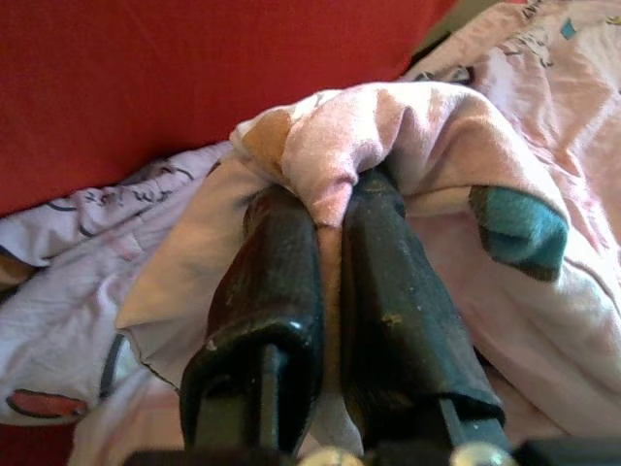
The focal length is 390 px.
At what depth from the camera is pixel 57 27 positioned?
21.9 cm

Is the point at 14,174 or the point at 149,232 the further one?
the point at 149,232

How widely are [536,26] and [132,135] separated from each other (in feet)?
2.333

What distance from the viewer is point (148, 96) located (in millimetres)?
310

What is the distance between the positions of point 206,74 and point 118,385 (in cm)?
26.8

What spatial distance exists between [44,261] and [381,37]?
408 millimetres

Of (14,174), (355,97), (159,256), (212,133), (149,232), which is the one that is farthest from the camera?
(212,133)

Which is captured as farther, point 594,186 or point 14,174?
point 594,186

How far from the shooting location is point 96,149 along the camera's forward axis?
32.9 centimetres

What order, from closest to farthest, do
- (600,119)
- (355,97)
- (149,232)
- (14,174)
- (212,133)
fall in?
(355,97) → (14,174) → (149,232) → (212,133) → (600,119)

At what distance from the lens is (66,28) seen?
0.223 metres

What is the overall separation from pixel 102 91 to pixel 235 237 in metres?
0.235

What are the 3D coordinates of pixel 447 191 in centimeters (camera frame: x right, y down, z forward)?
(3.5, -0.9, 9.7)

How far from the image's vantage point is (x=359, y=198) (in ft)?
0.246

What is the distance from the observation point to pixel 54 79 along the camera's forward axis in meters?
0.247

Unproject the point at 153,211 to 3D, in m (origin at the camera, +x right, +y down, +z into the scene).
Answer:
(-0.140, -0.016, 0.355)

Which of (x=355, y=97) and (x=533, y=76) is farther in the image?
(x=533, y=76)

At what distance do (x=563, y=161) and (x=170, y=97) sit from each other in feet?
1.537

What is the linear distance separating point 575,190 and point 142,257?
18.89 inches

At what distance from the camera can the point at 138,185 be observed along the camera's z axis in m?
0.358

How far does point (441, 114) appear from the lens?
0.090 m

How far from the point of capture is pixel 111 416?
0.315m

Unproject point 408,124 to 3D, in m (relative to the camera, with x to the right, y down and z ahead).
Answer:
(0.023, -0.023, 0.086)
